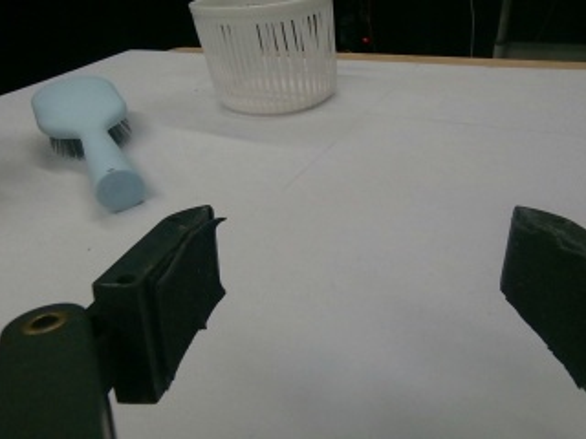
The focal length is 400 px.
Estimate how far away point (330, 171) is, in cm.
28.1
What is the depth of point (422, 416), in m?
0.139
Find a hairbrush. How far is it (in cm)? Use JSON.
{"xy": [92, 138], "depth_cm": 29.6}
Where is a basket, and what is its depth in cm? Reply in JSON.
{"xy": [264, 55], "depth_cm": 33.6}
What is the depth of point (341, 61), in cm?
49.5
